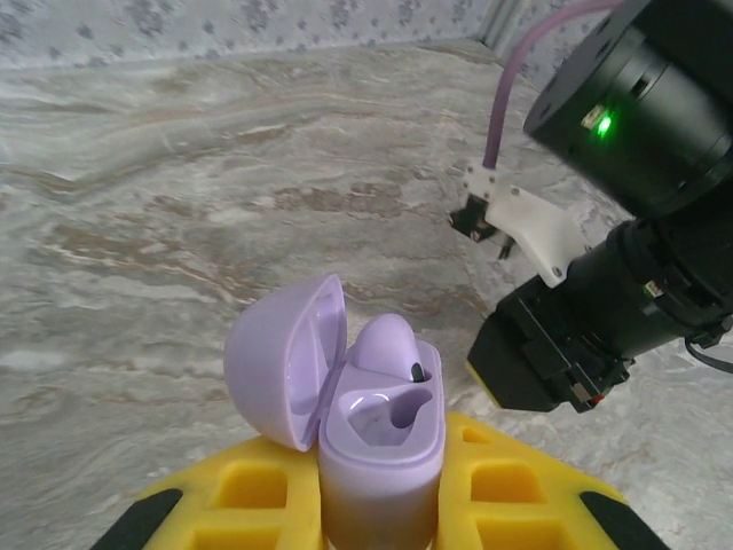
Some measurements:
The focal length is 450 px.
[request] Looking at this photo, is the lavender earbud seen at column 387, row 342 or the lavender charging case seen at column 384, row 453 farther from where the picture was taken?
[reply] lavender earbud
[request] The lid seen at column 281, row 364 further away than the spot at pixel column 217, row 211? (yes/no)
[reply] No
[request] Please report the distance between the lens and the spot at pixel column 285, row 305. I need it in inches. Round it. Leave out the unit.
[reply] 3
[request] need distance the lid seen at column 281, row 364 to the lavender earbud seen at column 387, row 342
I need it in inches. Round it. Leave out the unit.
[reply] 1
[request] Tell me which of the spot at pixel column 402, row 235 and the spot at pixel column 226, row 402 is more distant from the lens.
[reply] spot at pixel column 402, row 235
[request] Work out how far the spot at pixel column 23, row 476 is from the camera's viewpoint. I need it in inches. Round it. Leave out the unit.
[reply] 8
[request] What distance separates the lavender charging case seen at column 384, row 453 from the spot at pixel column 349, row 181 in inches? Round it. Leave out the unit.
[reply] 14
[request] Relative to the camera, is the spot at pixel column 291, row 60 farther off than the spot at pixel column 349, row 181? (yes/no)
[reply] Yes
